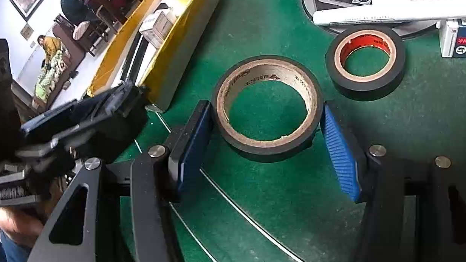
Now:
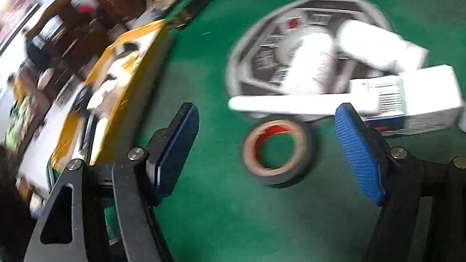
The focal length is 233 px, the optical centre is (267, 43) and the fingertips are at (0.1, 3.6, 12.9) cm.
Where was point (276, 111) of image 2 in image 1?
[366, 21]
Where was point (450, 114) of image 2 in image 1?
out of view
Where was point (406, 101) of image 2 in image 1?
out of view
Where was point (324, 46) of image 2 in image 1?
out of view
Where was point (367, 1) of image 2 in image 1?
out of view
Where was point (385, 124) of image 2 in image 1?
out of view
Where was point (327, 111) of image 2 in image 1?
[422, 16]
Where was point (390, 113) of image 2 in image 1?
out of view
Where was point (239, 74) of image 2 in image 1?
out of view
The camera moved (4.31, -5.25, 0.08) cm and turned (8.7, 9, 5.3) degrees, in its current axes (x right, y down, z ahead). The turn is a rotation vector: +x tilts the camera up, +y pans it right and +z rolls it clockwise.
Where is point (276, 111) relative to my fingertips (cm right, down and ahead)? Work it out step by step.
Same point in image 1: (366, 21)
Lens distortion: too large to triangulate
Depth by eye ~ 18.2 cm
Right of the camera ~ 0.8 cm
Down from the camera ~ 5.5 cm
Offset = (right, down, depth) - fingertips = (0.8, 5.5, 18.2) - (0.1, 3.6, 12.9) = (0.7, 1.9, 5.3) cm
Would closing now pinch that exact spot? no
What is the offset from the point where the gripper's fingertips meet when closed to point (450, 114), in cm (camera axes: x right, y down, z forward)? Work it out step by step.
Same point in image 1: out of view, so can't triangulate
Depth by eye ~ 11.3 cm
Right of the camera ~ 12.1 cm
Down from the camera ~ 4.7 cm
Offset = (right, down, depth) - fingertips = (12.1, 4.7, 11.3) - (0.1, 3.6, 12.9) = (12.0, 1.1, -1.6) cm
Would closing now pinch that exact spot? no
